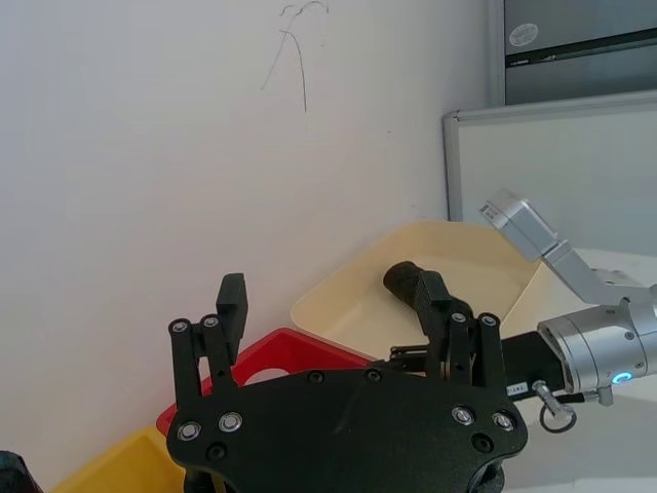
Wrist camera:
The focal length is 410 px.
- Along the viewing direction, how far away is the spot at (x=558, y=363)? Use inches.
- 12.2 inches.
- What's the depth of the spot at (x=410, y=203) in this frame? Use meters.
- About 0.876 meters from the camera.
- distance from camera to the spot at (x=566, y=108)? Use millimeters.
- I'd estimate 767 millimeters.
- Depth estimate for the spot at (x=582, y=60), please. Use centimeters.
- About 108.2 centimeters.
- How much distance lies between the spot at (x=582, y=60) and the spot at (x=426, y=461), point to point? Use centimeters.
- My estimate is 131.3 centimeters.
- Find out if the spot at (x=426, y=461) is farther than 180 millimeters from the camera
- No
